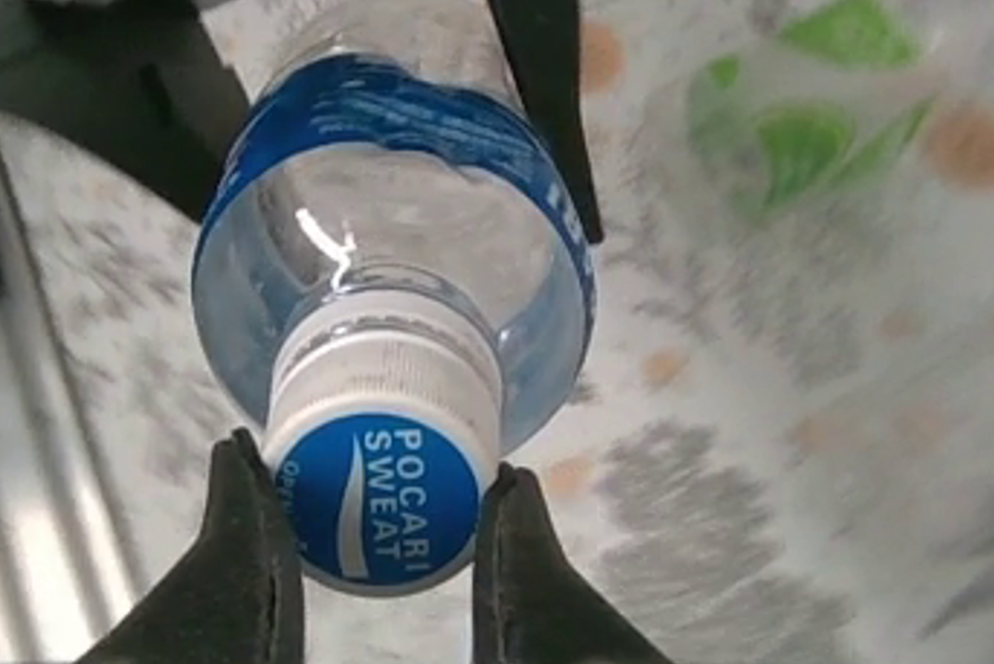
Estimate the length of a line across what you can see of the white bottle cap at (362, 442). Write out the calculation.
Physical size ≈ 2.7 cm
Edge pixels: (265, 442), (497, 442)
Size in pixels = 497 - 265 = 232 px
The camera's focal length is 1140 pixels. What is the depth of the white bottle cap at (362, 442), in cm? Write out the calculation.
Distance from the camera = focal length · physical size / size in pixels = 1140 · 2.7 / 232 = 13.3 cm
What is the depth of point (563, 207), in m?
0.18
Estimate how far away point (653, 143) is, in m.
0.49
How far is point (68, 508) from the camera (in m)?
0.46
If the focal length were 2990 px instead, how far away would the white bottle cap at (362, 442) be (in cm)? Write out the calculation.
Distance from the camera = focal length · physical size / size in pixels = 2990 · 2.7 / 232 = 34.8 cm
